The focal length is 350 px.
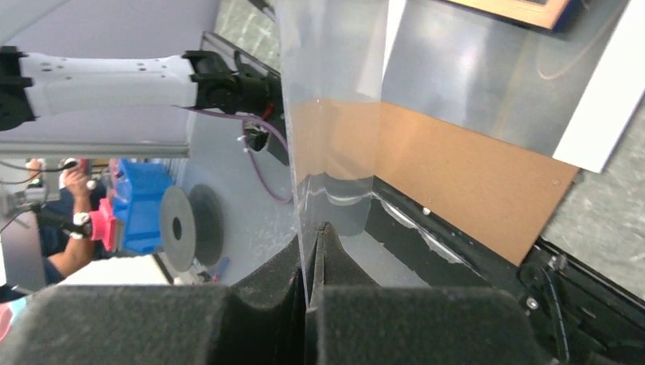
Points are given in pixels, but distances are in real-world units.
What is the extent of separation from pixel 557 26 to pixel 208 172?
2.346 ft

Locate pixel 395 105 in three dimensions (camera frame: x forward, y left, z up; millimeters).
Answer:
(437, -93, 98)

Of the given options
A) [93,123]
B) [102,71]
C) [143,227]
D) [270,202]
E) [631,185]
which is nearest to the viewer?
[631,185]

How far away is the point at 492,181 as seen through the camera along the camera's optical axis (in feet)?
1.163

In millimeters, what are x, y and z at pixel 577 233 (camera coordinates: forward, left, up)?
(307, -234, -47)

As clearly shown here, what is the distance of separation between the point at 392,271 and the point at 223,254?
467 millimetres

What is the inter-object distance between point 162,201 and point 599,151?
85.6 cm

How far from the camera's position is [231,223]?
757 mm

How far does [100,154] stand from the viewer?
0.768m

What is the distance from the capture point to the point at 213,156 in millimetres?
802

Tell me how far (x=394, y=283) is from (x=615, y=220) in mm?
248

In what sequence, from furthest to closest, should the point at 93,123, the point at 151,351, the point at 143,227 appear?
the point at 143,227
the point at 93,123
the point at 151,351

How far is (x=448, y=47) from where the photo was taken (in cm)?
38.4

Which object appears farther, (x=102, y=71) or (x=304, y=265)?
(x=102, y=71)

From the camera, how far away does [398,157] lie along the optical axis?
43.7 centimetres

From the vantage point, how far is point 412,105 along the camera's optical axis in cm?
42.1

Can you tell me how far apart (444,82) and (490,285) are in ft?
0.755

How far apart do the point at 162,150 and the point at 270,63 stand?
404 millimetres

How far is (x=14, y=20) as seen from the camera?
0.351 metres

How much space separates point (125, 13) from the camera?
2.248 ft

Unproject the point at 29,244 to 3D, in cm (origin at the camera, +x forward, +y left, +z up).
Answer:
(86.5, 72.4, -15.4)

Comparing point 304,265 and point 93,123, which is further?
point 93,123

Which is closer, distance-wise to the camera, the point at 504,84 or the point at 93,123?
the point at 504,84
